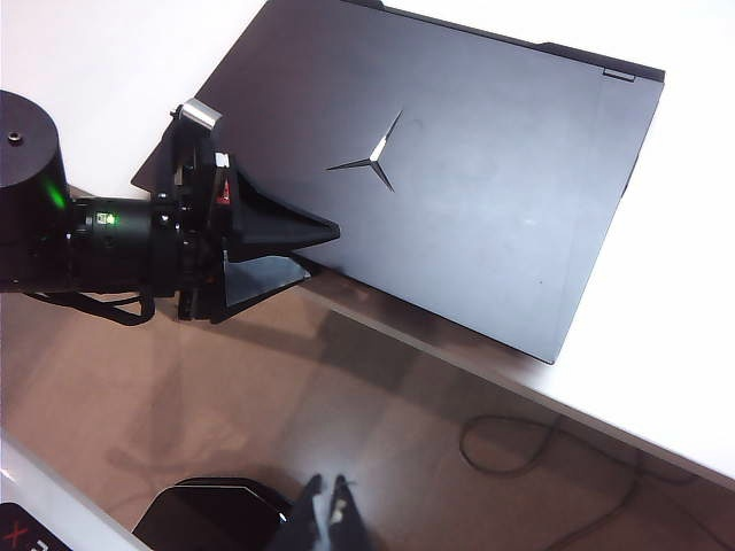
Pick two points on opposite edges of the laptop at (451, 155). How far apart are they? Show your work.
True size ≈ 35.9 cm
Edge pixels: (221, 63), (610, 219)
Size in the image = sqrt((610 - 221)^2 + (219 - 63)^2) = 419 px
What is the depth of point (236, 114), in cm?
45.3
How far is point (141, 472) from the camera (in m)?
1.12
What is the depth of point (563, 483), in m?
1.00
